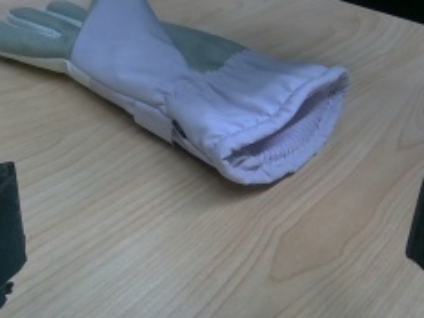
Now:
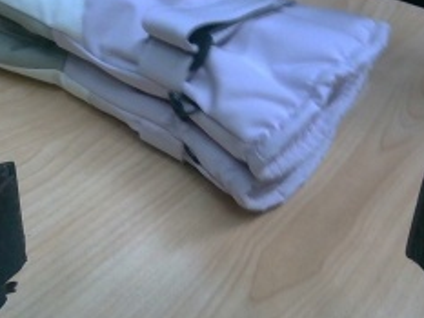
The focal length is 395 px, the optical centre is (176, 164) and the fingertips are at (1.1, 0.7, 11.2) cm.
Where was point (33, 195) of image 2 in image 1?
[54, 178]
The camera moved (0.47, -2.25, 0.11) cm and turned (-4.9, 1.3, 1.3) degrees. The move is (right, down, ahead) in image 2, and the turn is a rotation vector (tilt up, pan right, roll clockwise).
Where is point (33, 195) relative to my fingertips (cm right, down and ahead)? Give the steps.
Match in image 1: (54, 178)
Lens distortion: small
With the camera's turn undone = (54, 178) rotated by (4.9, -1.3, -1.3) degrees = (44, 147)
Shift in y = 147 − 195 = -48 px
Pixels from centre = 147 − 164 = -17 px
Depth = (focal length × move down − pixels from centre × move ahead) ÷ shift = (395 × (-2.25) − (-17) × 0.11) ÷ (-48) = (-888.75 − (-1.87)) ÷ (-48) = -886.88 ÷ (-48) = 18.5 cm
Right of the camera = (x − centre x) × depth ÷ focal length = (33 − 176) × 18.5 ÷ 395 = -6.7 cm
Down from the camera = (y − centre y) × depth ÷ focal length = (195 − 164) × 18.5 ÷ 395 = 1.5 cm
Offset = (right, down, depth) − fingertips = (-6.7, 1.5, 18.5) − (1.1, 0.7, 11.2) = (-7.8, 0.8, 7.3) cm
Between the fingers? no
